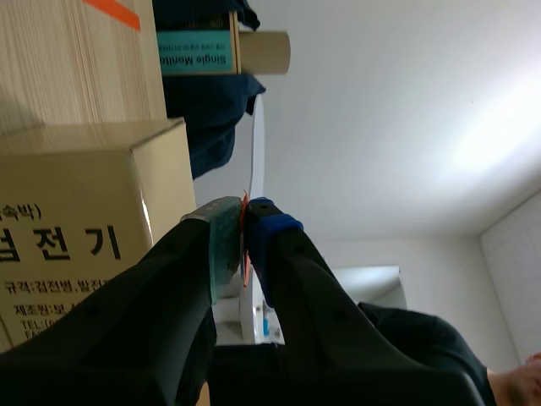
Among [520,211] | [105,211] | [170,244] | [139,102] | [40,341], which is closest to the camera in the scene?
[40,341]

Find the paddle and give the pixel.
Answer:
(255, 152)

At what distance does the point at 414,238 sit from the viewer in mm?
2417

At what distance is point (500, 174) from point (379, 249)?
99.4cm

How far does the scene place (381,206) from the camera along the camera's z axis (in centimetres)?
198.0

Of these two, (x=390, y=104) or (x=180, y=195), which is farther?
(x=390, y=104)

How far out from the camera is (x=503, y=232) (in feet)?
6.828

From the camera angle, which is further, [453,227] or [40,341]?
[453,227]

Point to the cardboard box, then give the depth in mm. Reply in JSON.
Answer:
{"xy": [77, 212], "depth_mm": 166}

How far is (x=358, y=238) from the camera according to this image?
7.980ft

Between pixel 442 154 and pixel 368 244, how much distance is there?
3.547ft

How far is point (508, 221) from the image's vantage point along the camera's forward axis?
203.1 centimetres

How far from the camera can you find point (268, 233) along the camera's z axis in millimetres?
100

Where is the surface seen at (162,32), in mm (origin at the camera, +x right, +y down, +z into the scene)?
(-191, -285, 555)

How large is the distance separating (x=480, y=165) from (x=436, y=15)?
0.905 m

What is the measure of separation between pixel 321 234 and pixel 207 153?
1.784m

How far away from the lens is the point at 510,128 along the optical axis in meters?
1.361

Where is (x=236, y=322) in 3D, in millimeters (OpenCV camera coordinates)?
(-269, 827, 2242)

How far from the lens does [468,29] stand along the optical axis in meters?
0.988
